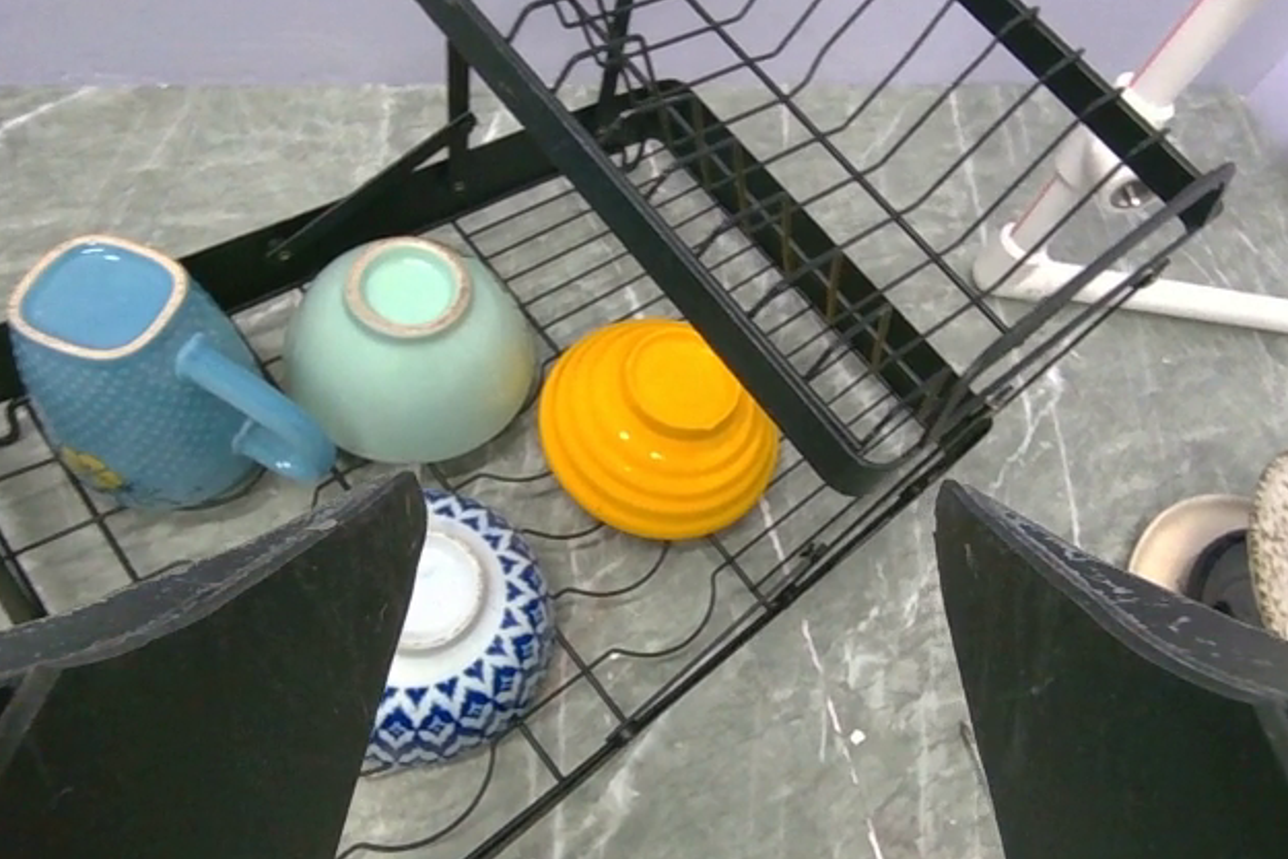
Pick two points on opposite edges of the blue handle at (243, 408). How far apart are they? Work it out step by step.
Actual size ≈ 7.6 cm
Edges: (178, 356), (327, 476)
Size in pixels = sqrt((327 - 178)^2 + (476 - 356)^2) = 191 px
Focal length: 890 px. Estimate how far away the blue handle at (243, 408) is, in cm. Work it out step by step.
Distance from the camera = focal length * actual size / size in pixels = 890 * 7.6 / 191 = 35.4 cm
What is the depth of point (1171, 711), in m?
0.073
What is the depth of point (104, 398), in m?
0.311
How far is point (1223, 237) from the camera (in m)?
0.719
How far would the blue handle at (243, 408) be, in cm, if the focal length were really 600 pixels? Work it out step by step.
Distance from the camera = focal length * actual size / size in pixels = 600 * 7.6 / 191 = 23.9 cm
